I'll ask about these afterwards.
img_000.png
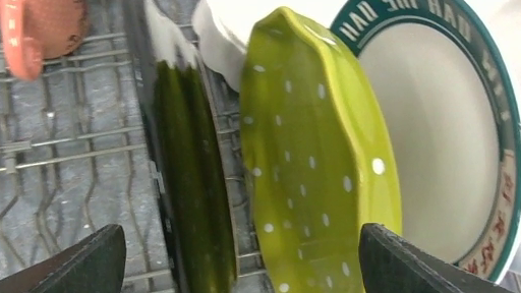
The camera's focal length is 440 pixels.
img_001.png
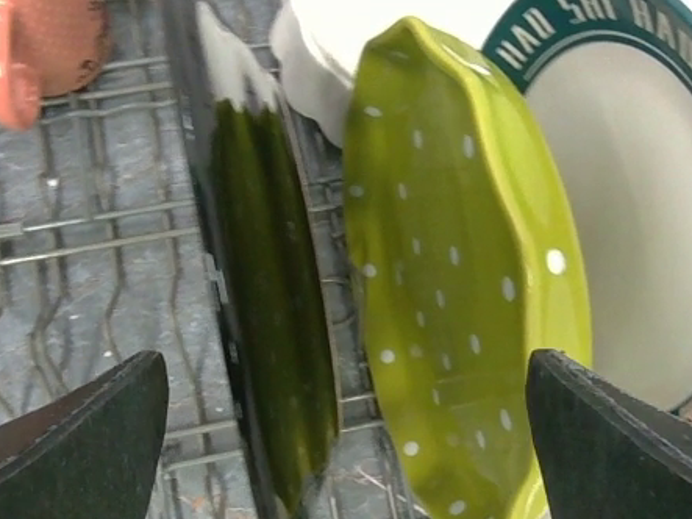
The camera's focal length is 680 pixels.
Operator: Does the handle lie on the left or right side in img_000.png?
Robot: Left
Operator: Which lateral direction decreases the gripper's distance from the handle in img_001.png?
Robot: Left
